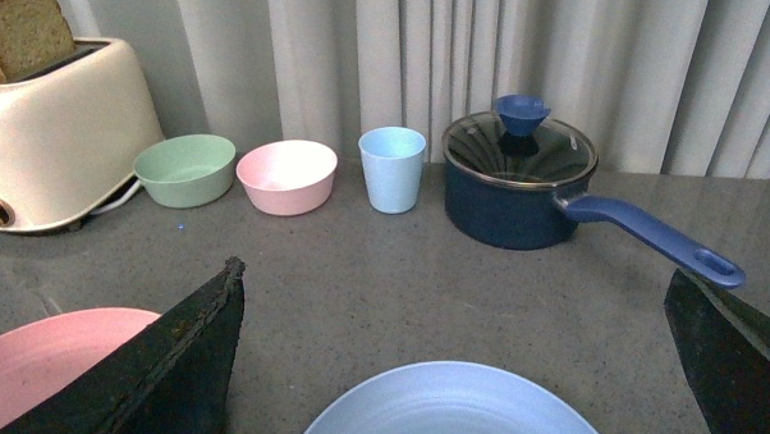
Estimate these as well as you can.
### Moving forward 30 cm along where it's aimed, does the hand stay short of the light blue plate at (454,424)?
No

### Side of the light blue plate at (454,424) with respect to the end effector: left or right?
Right

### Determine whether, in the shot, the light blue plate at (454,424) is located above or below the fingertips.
Below

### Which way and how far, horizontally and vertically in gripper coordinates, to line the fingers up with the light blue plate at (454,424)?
2.3 cm right, 26.7 cm down

